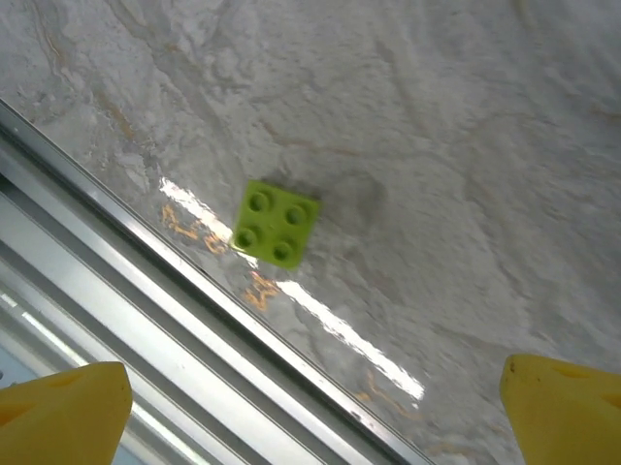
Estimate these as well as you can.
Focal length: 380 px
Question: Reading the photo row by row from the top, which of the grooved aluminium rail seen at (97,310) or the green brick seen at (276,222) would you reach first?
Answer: the green brick

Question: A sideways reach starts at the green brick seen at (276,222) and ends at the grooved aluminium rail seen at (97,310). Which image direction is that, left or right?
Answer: left

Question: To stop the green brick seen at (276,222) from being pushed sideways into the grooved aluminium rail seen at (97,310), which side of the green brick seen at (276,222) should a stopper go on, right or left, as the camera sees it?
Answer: left

